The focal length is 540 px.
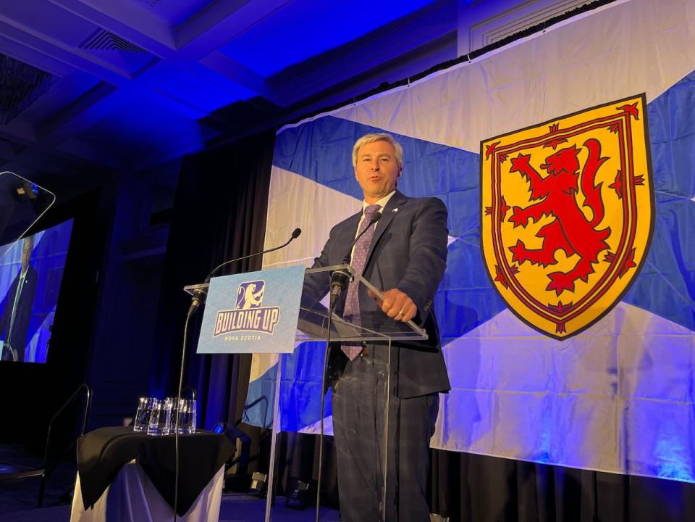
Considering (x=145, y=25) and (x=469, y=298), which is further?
(x=145, y=25)

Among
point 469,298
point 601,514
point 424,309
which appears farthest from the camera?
point 469,298

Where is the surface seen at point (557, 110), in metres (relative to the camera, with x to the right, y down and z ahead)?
(1.16, -0.83, 2.98)

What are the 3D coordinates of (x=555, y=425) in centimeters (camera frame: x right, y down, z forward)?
(101, 80, 263)

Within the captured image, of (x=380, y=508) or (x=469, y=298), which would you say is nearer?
(x=380, y=508)

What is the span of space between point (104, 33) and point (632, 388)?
4.66 meters

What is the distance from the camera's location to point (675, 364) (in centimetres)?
238

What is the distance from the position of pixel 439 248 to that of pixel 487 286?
1180 millimetres

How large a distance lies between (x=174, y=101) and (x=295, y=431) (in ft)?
11.7

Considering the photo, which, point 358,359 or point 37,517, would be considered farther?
point 37,517

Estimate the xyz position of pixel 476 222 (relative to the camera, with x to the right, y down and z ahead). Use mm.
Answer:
(751, -226, 3160)

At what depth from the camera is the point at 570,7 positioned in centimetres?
333

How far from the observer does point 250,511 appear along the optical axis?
3.48 m

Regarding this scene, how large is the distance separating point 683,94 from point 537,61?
818mm

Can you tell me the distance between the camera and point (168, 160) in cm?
678

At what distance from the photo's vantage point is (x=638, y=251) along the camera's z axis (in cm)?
257

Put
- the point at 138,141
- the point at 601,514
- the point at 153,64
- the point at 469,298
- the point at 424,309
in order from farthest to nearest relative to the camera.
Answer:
the point at 138,141
the point at 153,64
the point at 469,298
the point at 601,514
the point at 424,309

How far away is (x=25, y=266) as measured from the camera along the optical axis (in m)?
7.49

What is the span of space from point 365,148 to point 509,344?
1.31 metres

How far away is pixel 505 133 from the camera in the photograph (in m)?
3.15

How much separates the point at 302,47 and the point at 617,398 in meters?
3.62

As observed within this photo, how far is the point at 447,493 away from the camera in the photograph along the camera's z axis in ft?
10.00

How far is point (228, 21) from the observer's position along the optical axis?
160 inches
